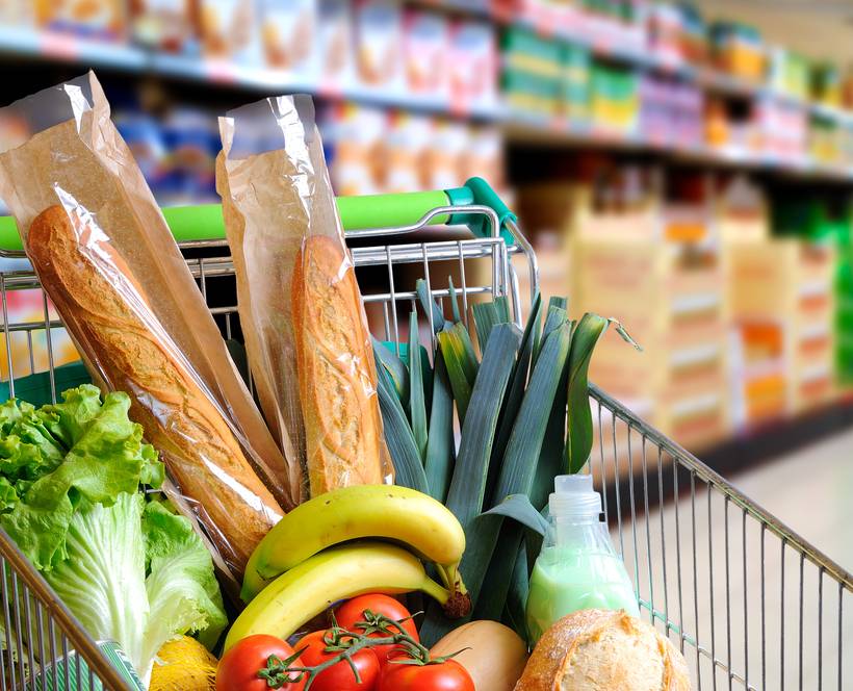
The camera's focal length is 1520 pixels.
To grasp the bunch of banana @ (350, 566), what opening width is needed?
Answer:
0.1 m
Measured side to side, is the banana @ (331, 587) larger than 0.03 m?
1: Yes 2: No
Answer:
1: Yes
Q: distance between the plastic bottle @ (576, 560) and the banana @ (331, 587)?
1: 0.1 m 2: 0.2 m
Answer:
2: 0.2 m
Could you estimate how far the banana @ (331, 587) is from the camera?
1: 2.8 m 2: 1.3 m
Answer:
2: 1.3 m
